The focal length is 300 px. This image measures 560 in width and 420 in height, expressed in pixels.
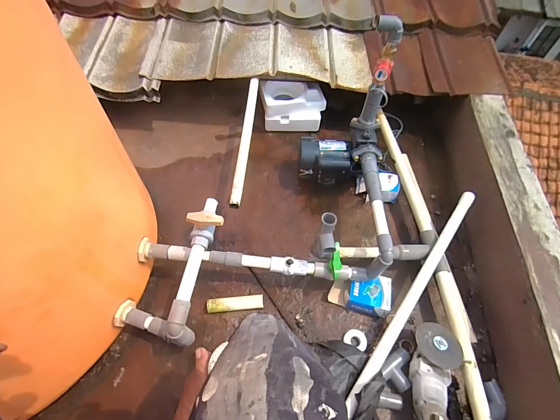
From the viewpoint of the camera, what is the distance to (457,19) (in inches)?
43.98

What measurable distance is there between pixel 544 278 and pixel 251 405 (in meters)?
0.70

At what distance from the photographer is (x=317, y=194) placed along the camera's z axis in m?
0.95

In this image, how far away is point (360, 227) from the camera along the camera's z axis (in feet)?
2.93

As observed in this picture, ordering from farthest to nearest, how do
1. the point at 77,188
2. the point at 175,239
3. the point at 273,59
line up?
1. the point at 273,59
2. the point at 175,239
3. the point at 77,188

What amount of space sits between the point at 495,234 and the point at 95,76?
1.25m

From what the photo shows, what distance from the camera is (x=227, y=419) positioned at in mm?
219

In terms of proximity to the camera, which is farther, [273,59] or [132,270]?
[273,59]

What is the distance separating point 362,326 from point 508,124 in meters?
0.74

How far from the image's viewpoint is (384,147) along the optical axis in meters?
1.03

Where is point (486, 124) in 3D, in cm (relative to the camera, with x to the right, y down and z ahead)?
(61.3, -25.6, 89.3)

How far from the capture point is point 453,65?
1.06 m

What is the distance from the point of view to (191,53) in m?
1.04

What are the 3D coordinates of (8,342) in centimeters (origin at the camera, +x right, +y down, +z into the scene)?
(-39.4, 19.3, 43.6)

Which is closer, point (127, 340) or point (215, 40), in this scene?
point (127, 340)

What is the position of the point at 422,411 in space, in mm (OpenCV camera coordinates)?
(274, 389, 578)

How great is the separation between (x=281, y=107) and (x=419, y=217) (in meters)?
0.57

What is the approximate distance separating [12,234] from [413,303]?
2.418 feet

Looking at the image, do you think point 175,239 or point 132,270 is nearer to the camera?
point 132,270

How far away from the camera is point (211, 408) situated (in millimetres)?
228

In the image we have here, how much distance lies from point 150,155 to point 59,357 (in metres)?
0.68

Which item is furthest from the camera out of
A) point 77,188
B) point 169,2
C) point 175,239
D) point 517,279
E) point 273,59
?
point 169,2

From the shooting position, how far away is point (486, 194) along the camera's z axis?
0.81 metres
